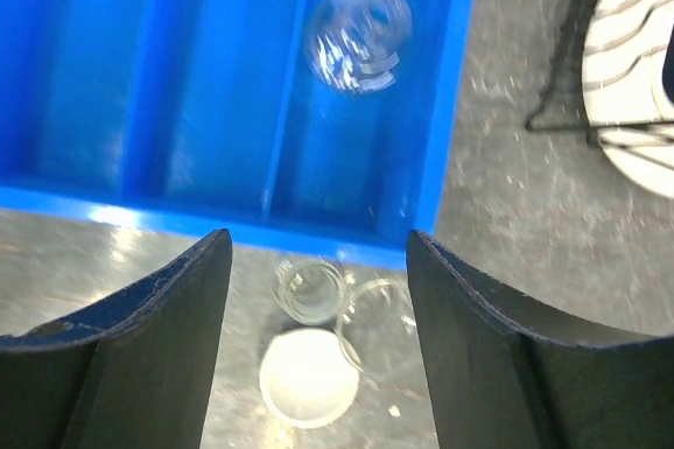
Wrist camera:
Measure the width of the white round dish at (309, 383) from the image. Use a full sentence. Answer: The physical width of the white round dish at (309, 383) comes out to 5.9 centimetres.
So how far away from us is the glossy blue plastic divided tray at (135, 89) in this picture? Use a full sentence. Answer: From the viewpoint of this photo, the glossy blue plastic divided tray at (135, 89) is 25.0 centimetres away.
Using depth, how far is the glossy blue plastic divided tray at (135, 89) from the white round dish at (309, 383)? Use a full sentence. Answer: Measured in 3D, the distance from the glossy blue plastic divided tray at (135, 89) to the white round dish at (309, 383) is 21.9 centimetres.
